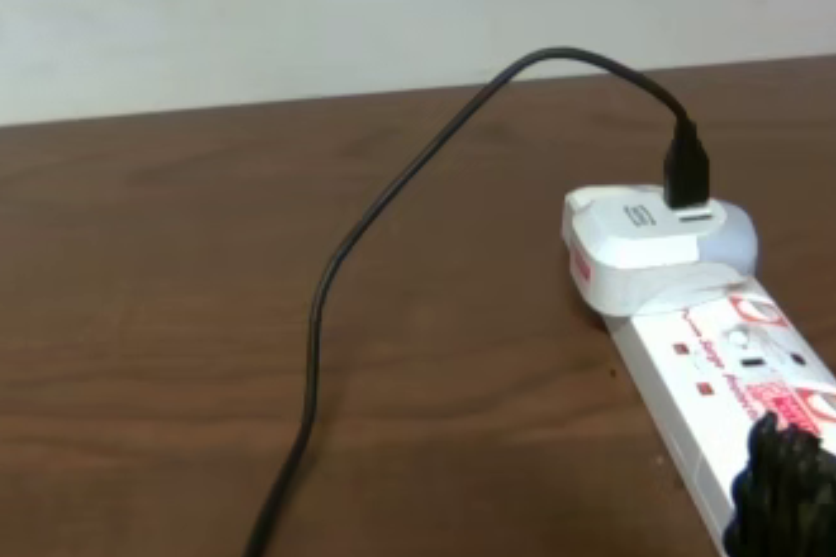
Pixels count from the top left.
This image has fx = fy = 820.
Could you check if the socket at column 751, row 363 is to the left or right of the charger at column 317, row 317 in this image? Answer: right
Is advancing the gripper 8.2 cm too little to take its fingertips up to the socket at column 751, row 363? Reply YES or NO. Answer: YES
